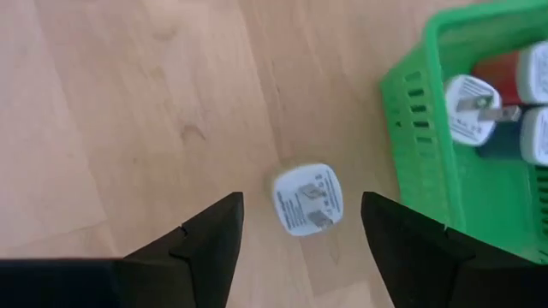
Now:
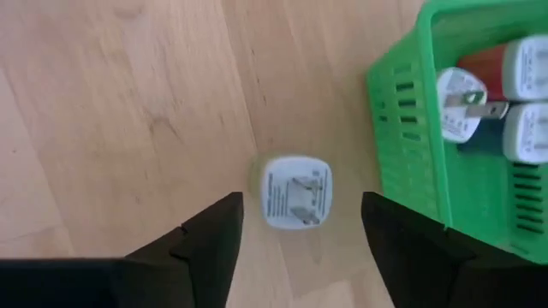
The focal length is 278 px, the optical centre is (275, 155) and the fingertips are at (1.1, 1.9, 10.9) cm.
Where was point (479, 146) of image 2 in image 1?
[496, 149]
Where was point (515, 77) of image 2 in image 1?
[529, 81]
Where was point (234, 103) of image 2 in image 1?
[256, 111]
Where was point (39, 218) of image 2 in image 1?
[88, 215]
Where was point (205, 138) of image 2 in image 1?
[231, 144]
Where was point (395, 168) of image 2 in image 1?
[410, 171]
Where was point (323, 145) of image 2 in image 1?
[342, 149]
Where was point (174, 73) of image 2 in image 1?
[203, 85]
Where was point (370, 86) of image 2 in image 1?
[384, 94]
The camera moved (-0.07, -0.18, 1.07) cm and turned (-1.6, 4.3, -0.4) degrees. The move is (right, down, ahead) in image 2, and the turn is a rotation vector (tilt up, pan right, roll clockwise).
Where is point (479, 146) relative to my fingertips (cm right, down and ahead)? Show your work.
In image 1: (496, 149)
Lens distortion: small
Without the rotation = (496, 149) rotated by (1.6, -4.3, 0.4) degrees = (464, 143)
Parallax in x = 464 - 479 = -15 px
Pixels from centre = 464 - 275 = 189 px
Depth = (focal length × move right - pixels from centre × move ahead) / parallax = (278 × (-0.07) - 189 × 1.07) / (-15) = (-19.46 - 202.23) / (-15) = -221.69 / (-15) = 14.8 cm
Right of the camera = (x - centre x) × depth / focal length = (479 - 275) × 14.8 / 278 = 10.9 cm
Down from the camera = (y - centre y) × depth / focal length = (146 - 155) × 14.8 / 278 = -0.5 cm
From the fingertips = (right, down, depth) - fingertips = (10.9, -0.5, 14.8) - (1.1, 1.9, 10.9) = (9.8, -2.4, 3.9) cm
Between the fingers? no
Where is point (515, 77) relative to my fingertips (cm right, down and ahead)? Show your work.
In image 1: (529, 81)
Lens distortion: small
Without the rotation = (529, 81) rotated by (1.6, -4.3, 0.4) degrees = (495, 79)
Parallax in x = 495 - 515 = -20 px
Pixels from centre = 495 - 275 = 220 px
Depth = (focal length × move right - pixels from centre × move ahead) / parallax = (278 × (-0.07) - 220 × 1.07) / (-20) = (-19.46 - 235.4) / (-20) = -254.86 / (-20) = 12.7 cm
Right of the camera = (x - centre x) × depth / focal length = (515 - 275) × 12.7 / 278 = 11.0 cm
Down from the camera = (y - centre y) × depth / focal length = (77 - 155) × 12.7 / 278 = -3.6 cm
From the fingertips = (right, down, depth) - fingertips = (11.0, -3.6, 12.7) - (1.1, 1.9, 10.9) = (9.9, -5.5, 1.8) cm
Between the fingers? no
